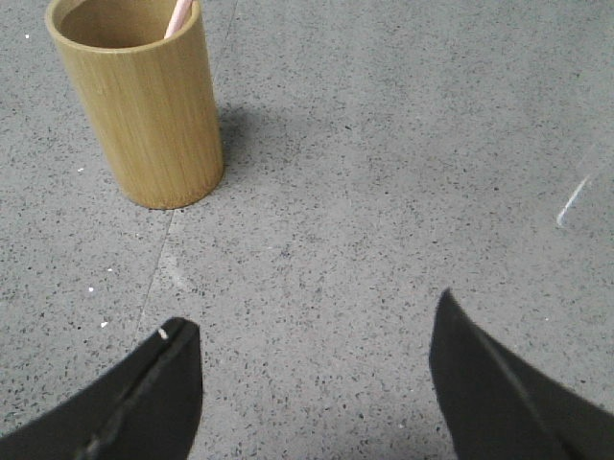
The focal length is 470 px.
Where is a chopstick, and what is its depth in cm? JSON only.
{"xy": [179, 15], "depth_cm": 26.9}
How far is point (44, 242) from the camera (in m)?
0.324
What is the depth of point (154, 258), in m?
0.318
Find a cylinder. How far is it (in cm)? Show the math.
Position in the image: (140, 101)
Edge pixels: (85, 108), (212, 89)
Apparent size = √((212 − 85)² + (108 − 89)²) = 128 px
Actual size ≈ 7.4 cm
Depth = focal length × actual size / apparent size = 470 × 7.4 / 128 = 27.2 cm
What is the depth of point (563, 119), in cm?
40.8
